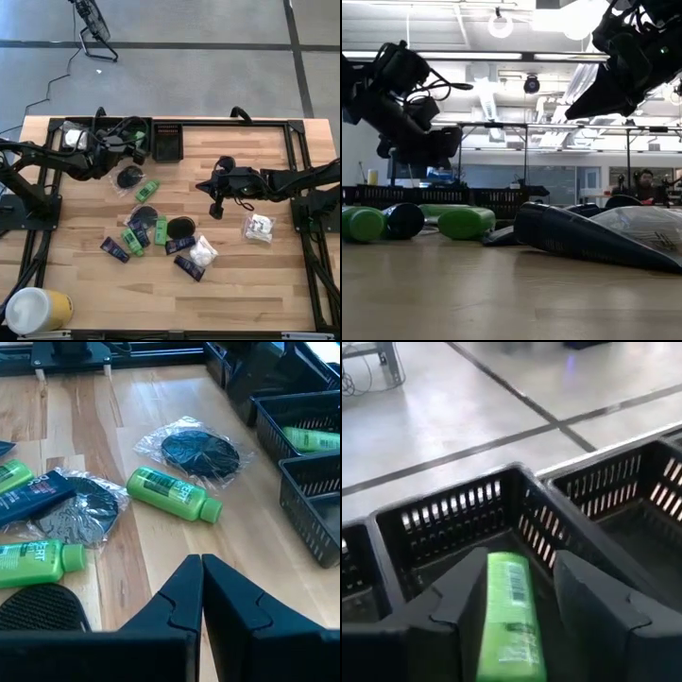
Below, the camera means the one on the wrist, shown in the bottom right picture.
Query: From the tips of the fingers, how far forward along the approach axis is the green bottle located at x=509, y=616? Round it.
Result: About 4 centimetres
